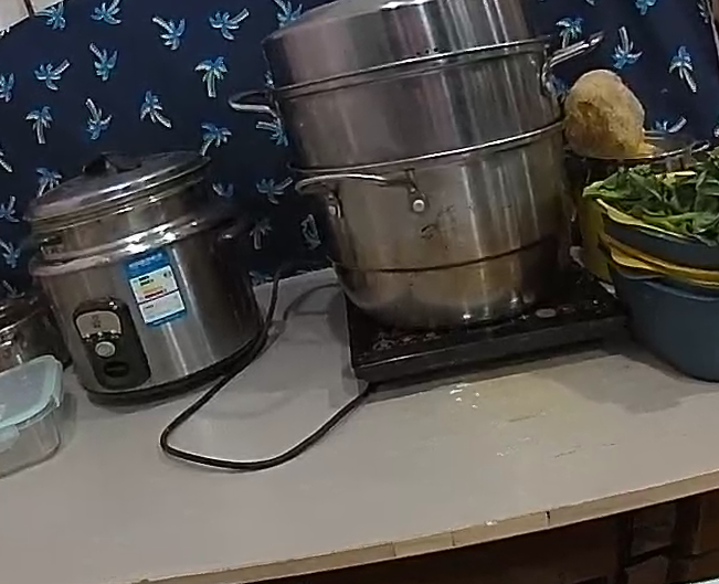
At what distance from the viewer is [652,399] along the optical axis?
56.9 centimetres

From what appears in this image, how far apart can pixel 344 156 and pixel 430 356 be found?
0.662 ft

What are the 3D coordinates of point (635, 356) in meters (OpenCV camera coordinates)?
(0.277, 0.050, 0.646)

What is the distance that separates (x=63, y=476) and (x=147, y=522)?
0.545 feet

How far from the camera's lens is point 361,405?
65.9cm

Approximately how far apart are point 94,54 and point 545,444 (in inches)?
30.73

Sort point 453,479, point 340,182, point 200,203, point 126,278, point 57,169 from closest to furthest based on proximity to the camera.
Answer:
point 453,479, point 340,182, point 126,278, point 200,203, point 57,169

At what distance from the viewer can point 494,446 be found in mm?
551

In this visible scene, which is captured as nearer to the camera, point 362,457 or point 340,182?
point 362,457

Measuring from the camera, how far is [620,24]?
2.818 ft

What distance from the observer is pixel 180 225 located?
0.732 metres

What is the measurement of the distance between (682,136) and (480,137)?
1.397 ft

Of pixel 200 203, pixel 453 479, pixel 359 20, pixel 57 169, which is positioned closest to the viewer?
pixel 453 479

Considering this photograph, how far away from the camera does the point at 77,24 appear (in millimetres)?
876

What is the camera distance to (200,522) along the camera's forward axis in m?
0.526

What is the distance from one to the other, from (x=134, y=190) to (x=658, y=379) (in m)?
0.562

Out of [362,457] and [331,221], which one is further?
[331,221]

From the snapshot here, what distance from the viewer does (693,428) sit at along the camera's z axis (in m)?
0.516

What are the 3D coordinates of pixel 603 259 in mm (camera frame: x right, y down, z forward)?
(270, -45, 726)

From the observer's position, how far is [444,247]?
0.624 m

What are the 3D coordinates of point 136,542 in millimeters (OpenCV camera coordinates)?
(-180, 203, 511)

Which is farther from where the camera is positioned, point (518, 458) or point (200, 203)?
point (200, 203)

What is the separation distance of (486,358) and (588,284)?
14.9cm
